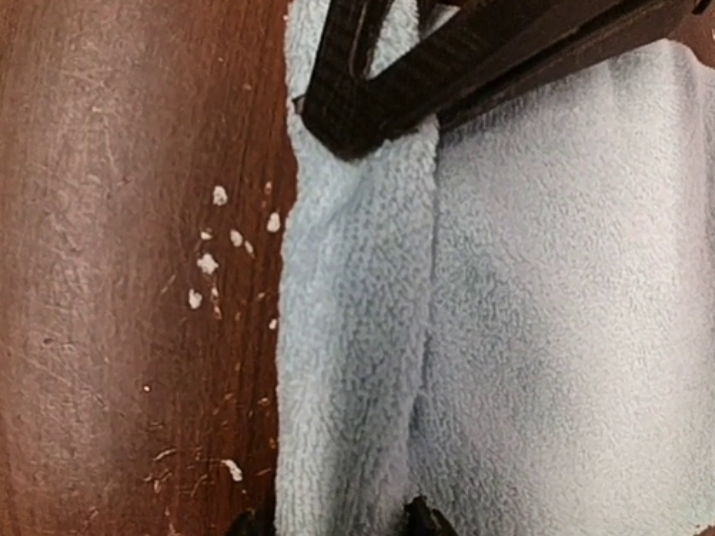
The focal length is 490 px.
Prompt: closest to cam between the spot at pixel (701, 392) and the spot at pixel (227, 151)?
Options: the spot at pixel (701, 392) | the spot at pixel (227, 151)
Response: the spot at pixel (227, 151)

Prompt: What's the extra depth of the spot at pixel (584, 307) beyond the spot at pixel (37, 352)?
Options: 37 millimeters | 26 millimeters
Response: 26 millimeters

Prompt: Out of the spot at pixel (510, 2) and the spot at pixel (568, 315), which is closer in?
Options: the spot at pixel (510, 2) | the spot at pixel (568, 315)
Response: the spot at pixel (510, 2)

